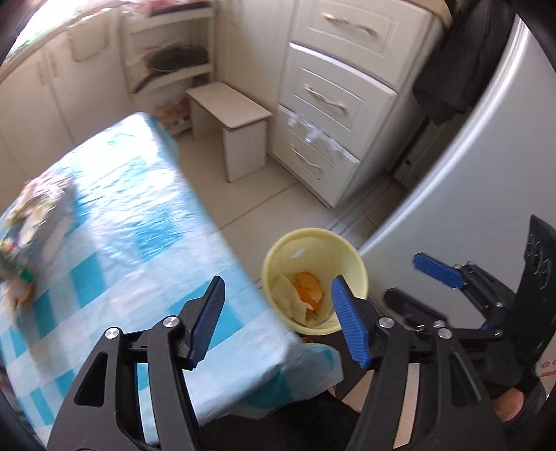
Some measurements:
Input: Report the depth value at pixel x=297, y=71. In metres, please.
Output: 0.495 m
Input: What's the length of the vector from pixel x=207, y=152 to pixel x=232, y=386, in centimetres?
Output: 91.5 cm
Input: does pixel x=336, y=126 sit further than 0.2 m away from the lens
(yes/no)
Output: yes
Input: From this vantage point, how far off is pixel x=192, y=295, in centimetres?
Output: 19.1 cm
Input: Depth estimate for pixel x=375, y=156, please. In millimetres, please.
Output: 589 mm
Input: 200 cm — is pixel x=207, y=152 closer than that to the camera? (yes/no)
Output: yes
